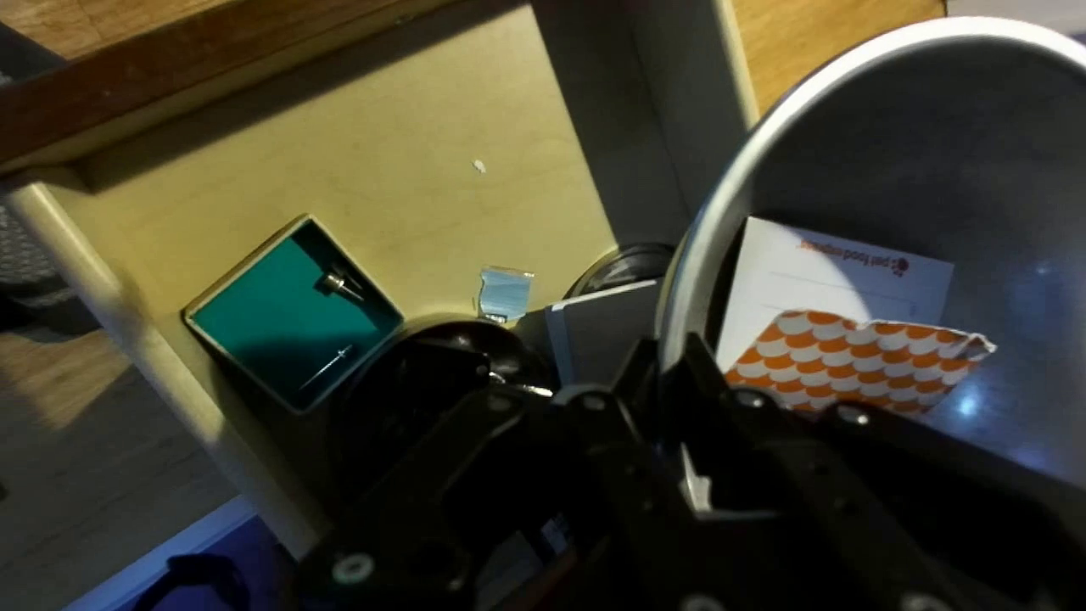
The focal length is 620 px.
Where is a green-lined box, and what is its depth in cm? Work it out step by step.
Pixel: (280, 314)
Opposite edges: (239, 368), (354, 264)
Size in pixels = sqrt((354 - 239)**2 + (368 - 264)**2) = 155 px
Physical size ~ 7.0 cm
Distance = focal length * physical size / size in pixels = 620 * 7.0 / 155 = 28.0 cm
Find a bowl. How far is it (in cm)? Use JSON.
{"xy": [926, 161], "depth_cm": 18.7}
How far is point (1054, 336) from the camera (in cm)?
19.6
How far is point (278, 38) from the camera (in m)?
0.179
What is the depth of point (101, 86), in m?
0.164
